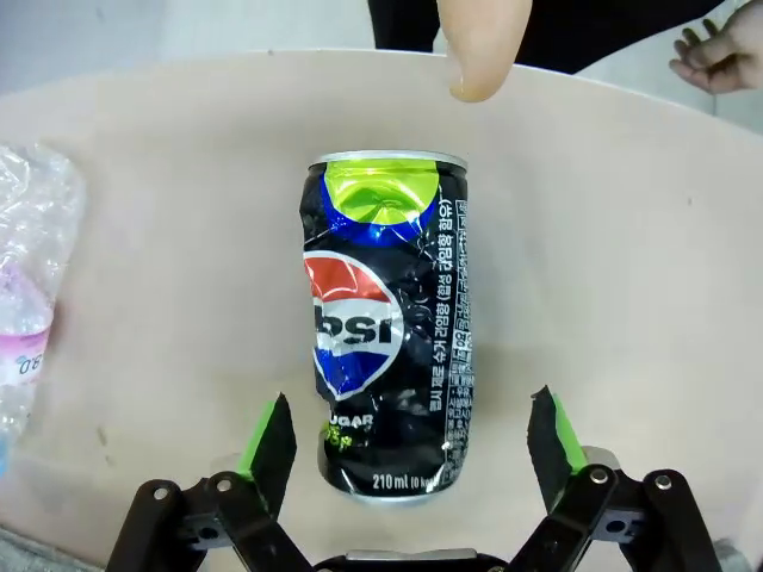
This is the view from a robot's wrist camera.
How wide should I open the fingers to get around the can? Roughly is fine. Tell me briefly.
Answer:
The physical width of the can comes out to 45 mm.
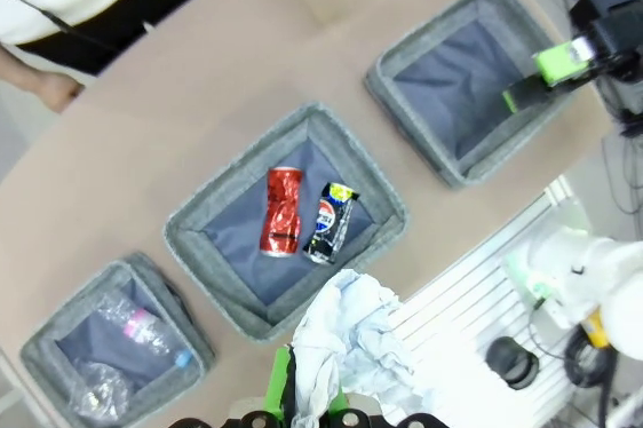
How wide should I open the fingers to get around the red can? Roughly is fine. Tell me briefly.
Answer:
The physical width of the red can comes out to 42 mm.
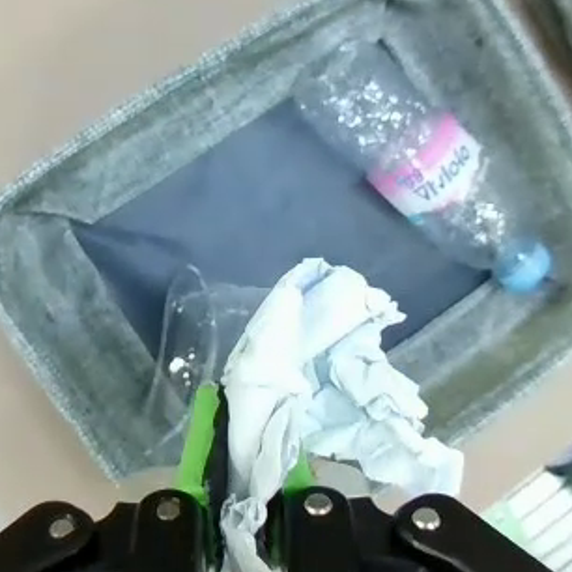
How wide should I open the fingers to get around the small bottle at (419, 157)? Roughly is fine. Tell me briefly.
Answer:
The physical width of the small bottle at (419, 157) comes out to 53 mm.
